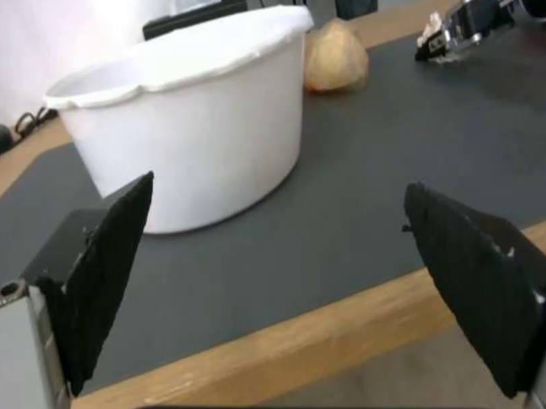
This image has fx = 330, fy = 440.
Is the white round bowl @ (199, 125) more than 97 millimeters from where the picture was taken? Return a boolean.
true
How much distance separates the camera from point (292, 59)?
230 millimeters
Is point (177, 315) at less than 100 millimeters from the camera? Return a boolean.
false
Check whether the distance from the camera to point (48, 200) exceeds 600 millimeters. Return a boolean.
false
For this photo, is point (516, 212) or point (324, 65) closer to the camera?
point (516, 212)
